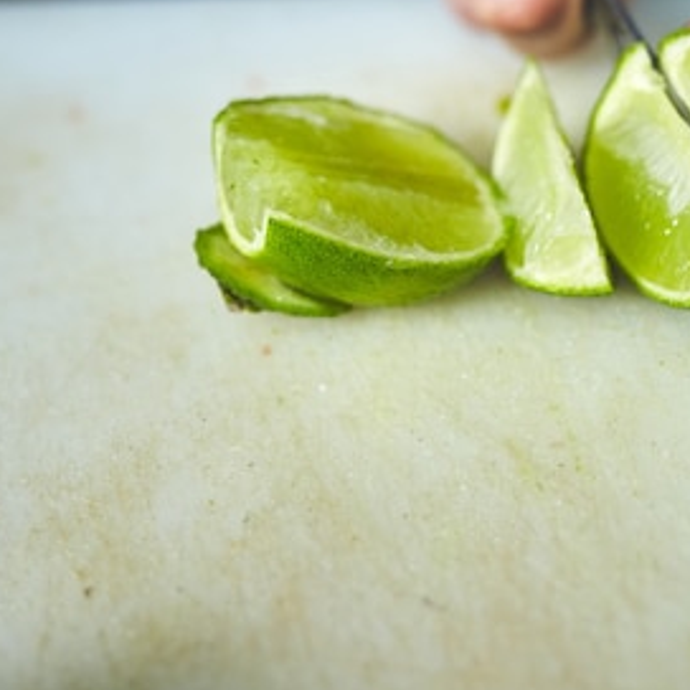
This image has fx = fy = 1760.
Seen from the camera, of the surface at (x=59, y=90) and the surface at (x=663, y=168) the further one is the surface at (x=59, y=90).
Along the camera's viewing axis, the lime slice near (x=353, y=199) is 29.3 centimeters out.
Of the surface at (x=635, y=156) and the surface at (x=412, y=632), the one in front from the camera's view is the surface at (x=412, y=632).
The surface at (x=59, y=90) and the lime slice near (x=353, y=199) sit about 10.1 centimeters from each other.
